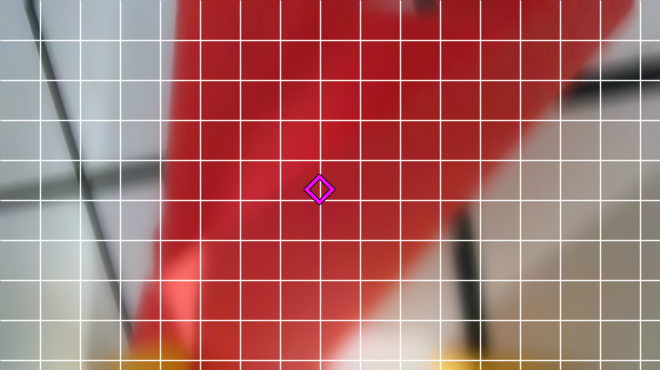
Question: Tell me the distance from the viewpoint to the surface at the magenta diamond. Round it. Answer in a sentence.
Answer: The camera sees the surface at the magenta diamond at a depth of 3 inches.

